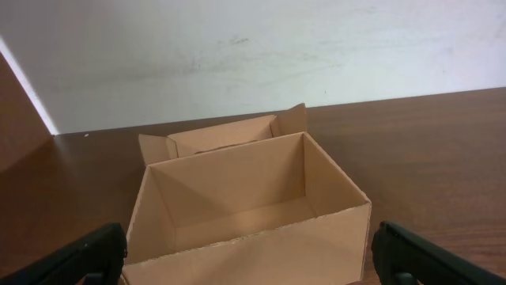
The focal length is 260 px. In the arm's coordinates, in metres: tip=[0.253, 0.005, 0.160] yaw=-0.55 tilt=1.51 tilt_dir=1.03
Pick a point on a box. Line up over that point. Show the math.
Box: pixel (250, 217)
Spot straight below the gripper: below the image
Gap right in the image ≈ -0.026 m
Gap up in the image ≈ 0.180 m
Image right, in the arm's axes = (cos(yaw), sin(yaw)) = (cos(-0.55), sin(-0.55)) = (0.853, -0.523)
Image up, in the arm's axes = (-sin(yaw), cos(yaw)) = (0.523, 0.853)
Move = gap right · image right + gap up · image up = -0.026 · (0.853, -0.523) + 0.180 · (0.523, 0.853) = (0.072, 0.167) m
Target = tip + move = (0.253, 0.005) + (0.072, 0.167) = (0.325, 0.172) m
Length of the move = √(0.072² + 0.167²) = 0.182 m
Lined up to begin with (within 0.02 m)? 0.182 ≥ 0.02, so no
